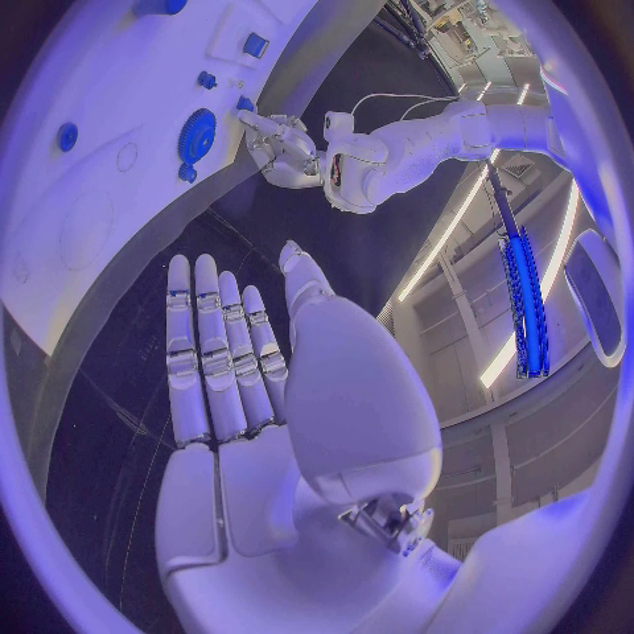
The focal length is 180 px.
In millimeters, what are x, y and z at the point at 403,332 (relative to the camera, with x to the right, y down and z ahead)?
(1180, 158, 2091)

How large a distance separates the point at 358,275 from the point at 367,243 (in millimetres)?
195

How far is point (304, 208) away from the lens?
0.949 metres

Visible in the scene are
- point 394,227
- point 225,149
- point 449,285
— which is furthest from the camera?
point 449,285

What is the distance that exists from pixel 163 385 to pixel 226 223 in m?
0.712

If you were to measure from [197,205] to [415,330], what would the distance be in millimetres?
2760

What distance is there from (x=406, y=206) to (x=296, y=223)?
2.517 feet

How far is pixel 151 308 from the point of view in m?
0.539

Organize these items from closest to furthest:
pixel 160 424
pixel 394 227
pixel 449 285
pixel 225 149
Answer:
pixel 225 149, pixel 160 424, pixel 394 227, pixel 449 285

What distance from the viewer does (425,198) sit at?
3.381ft

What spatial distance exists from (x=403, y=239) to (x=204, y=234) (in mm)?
1279

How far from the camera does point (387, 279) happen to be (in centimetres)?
130.1

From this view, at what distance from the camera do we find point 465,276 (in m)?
2.193

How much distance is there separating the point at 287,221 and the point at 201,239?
1.566 feet

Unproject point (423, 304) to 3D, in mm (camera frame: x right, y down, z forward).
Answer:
(1740, -153, 2438)

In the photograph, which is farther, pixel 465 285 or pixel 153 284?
pixel 465 285

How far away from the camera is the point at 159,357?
54.7 cm

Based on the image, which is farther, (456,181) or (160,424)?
(456,181)

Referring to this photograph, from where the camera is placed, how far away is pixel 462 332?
6.785 ft

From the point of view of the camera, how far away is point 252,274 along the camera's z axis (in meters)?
0.903

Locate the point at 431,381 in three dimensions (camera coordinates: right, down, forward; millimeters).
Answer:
(1736, 745, 2166)

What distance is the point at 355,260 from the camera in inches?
46.38
